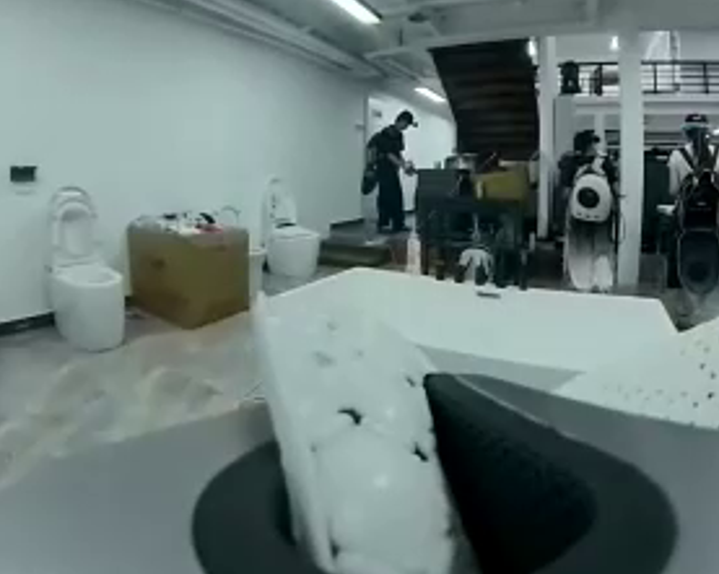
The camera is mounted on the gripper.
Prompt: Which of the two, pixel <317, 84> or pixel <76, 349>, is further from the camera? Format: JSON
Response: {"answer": "pixel <317, 84>"}

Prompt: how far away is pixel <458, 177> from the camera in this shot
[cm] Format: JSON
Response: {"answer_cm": 428}

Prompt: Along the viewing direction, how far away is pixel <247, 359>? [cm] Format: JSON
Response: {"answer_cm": 236}

